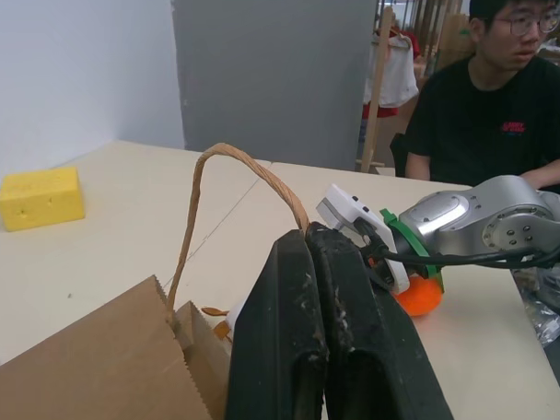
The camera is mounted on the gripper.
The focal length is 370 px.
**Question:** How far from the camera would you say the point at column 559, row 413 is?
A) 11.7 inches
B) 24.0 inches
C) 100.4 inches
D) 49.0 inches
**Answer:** A)

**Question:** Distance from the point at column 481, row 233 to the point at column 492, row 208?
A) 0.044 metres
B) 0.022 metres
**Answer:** B)

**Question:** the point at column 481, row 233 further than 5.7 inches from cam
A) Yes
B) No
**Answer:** A)

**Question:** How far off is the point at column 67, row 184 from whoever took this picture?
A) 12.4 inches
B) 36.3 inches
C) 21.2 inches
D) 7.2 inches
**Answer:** C)

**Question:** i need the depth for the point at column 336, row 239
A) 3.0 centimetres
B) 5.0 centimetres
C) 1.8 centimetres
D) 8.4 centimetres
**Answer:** D)

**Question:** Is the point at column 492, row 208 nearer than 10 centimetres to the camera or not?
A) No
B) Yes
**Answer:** A)

